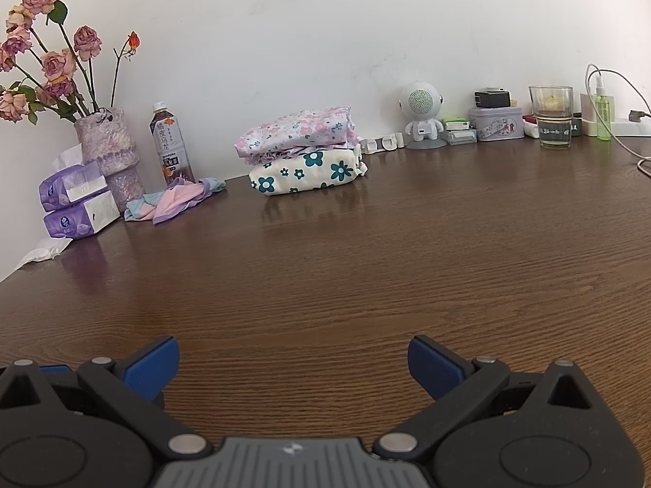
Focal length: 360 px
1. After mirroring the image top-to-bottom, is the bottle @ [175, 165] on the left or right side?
Left.
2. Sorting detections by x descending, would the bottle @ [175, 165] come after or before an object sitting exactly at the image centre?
After.
